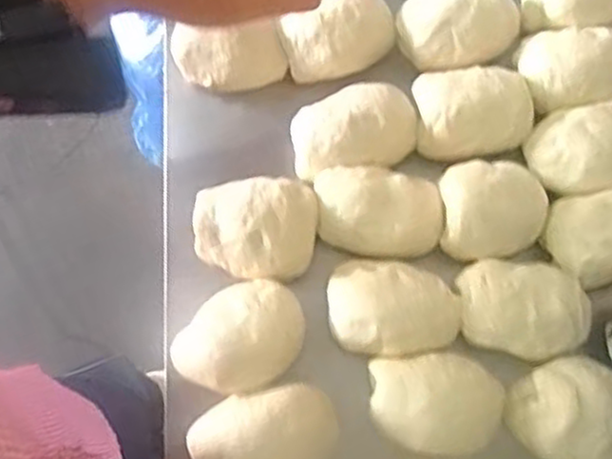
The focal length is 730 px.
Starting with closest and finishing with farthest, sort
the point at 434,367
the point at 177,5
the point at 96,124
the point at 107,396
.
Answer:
the point at 177,5 < the point at 434,367 < the point at 107,396 < the point at 96,124

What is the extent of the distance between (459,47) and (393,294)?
17.7 centimetres

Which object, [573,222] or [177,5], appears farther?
[573,222]

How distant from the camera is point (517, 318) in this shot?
1.395 ft

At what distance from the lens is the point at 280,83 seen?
512mm

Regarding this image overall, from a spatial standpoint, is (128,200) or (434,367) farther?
(128,200)

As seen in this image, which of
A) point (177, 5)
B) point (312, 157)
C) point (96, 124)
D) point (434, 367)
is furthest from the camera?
point (96, 124)

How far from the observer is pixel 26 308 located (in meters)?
1.32

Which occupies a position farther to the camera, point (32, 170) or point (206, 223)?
point (32, 170)

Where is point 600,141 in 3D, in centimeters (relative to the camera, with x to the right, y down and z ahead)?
(18.3, -5.5, 45.6)

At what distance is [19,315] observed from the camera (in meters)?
1.31

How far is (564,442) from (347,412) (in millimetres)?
126

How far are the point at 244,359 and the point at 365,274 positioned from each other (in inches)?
3.51

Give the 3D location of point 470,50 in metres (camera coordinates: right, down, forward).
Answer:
(0.110, -0.119, 0.493)

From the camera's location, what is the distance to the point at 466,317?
1.434 feet

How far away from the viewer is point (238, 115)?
511 millimetres

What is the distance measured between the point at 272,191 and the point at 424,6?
6.59 inches

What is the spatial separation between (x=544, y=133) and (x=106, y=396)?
23.91 inches

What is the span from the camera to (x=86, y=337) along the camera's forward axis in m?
1.31

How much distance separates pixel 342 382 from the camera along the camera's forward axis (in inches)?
17.89

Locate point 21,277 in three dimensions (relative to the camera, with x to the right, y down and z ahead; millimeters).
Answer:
(-521, 90, 1341)

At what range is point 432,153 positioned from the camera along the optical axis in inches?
18.89

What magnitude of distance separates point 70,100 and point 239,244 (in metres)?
0.14
